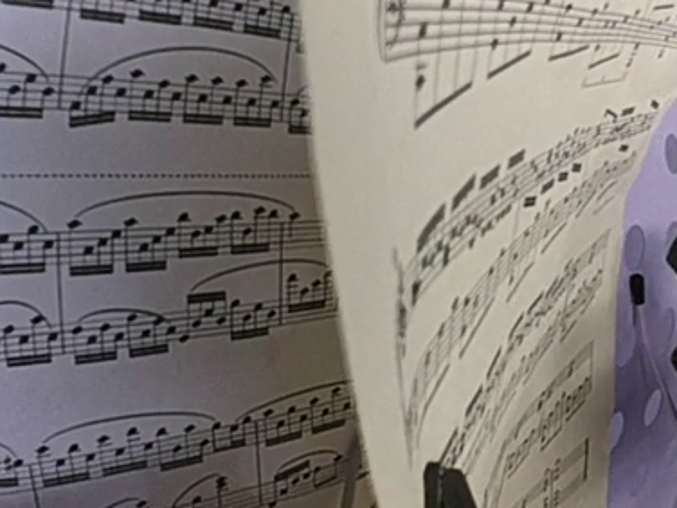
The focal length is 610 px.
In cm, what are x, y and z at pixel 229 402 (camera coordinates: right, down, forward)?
(-2.5, 3.4, 13.6)

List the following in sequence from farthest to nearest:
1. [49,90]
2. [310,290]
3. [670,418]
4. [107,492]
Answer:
[670,418] → [310,290] → [107,492] → [49,90]

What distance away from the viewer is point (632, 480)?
27.6cm

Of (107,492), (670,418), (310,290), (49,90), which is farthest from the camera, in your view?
(670,418)

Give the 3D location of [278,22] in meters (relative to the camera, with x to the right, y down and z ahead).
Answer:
(-0.014, -0.048, 0.123)

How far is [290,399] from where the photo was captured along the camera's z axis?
0.477 feet

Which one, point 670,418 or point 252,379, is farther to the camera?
point 670,418

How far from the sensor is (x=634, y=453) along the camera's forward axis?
0.885 ft

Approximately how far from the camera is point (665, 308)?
26.5 cm

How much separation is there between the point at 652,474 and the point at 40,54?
1.097 ft

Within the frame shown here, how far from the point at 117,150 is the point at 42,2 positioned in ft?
0.101

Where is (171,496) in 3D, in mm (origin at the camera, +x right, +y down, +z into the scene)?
(-39, 55, 130)

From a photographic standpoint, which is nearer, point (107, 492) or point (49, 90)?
point (49, 90)

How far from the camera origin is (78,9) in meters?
0.097

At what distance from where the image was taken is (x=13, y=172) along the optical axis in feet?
0.321

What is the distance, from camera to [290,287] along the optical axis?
140 mm

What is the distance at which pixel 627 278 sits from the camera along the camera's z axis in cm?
23.5

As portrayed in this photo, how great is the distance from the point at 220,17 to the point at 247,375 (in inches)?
3.05

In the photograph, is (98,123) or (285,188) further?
(285,188)

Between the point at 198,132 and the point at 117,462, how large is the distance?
71 mm

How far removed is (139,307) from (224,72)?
50 millimetres

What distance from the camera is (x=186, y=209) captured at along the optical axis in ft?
0.398

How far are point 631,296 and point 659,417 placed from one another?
0.091 metres
